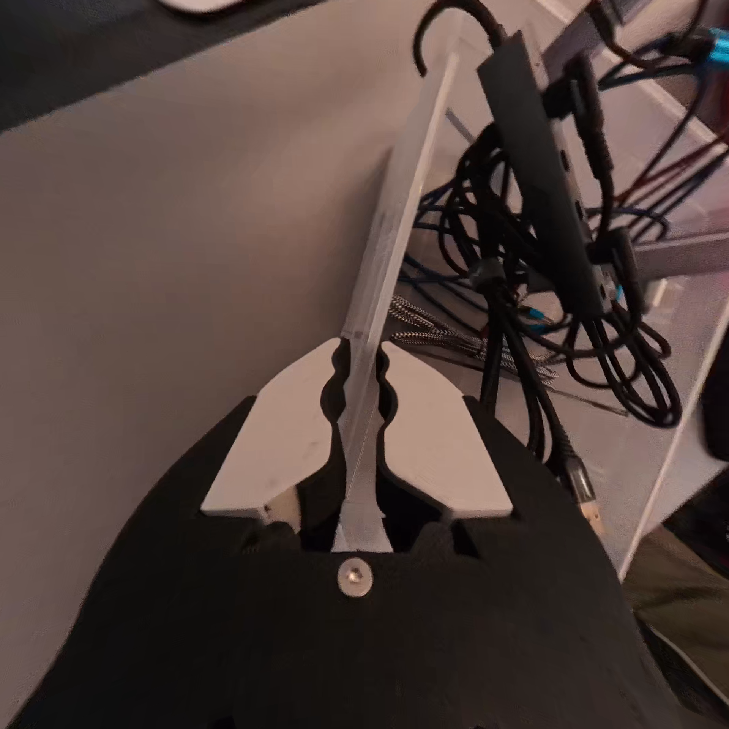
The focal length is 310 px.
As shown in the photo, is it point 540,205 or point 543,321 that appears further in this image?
point 543,321

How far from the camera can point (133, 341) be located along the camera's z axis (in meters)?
0.184

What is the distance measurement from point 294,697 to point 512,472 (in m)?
0.057

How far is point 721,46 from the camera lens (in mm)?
113

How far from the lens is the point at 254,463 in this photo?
0.241 ft

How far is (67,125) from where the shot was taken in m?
0.158

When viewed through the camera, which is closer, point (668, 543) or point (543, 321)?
point (543, 321)

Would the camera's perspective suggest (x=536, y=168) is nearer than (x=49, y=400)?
Yes

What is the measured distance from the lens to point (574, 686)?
3.9 cm

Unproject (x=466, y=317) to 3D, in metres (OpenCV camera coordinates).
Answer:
(0.081, -0.037, 0.242)

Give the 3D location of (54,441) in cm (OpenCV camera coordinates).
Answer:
(-18.4, 4.5, 18.2)

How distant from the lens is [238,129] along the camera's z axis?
0.180 meters

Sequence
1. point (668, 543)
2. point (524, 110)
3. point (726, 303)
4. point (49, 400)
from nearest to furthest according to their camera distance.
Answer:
point (524, 110) < point (49, 400) < point (726, 303) < point (668, 543)

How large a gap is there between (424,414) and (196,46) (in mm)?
232

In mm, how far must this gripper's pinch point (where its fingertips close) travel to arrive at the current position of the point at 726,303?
262

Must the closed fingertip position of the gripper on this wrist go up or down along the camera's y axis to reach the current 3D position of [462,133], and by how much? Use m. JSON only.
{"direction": "up", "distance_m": 0.152}

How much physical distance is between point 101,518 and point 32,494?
3.9cm

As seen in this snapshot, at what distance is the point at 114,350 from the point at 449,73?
224 mm

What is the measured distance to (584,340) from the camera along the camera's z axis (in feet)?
0.819

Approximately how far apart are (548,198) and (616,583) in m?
0.132

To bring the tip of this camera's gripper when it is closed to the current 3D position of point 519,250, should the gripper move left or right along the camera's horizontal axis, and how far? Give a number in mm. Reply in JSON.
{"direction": "right", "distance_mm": 76}

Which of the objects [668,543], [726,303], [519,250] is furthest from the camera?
[668,543]

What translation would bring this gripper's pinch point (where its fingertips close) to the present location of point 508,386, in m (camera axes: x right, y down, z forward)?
(0.127, 0.029, 0.124)

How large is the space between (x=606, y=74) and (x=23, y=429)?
1.188 ft

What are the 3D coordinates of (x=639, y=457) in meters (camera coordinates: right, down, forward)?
(0.215, 0.073, 0.239)

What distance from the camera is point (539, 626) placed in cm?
4.5

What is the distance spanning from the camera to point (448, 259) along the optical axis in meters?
0.212
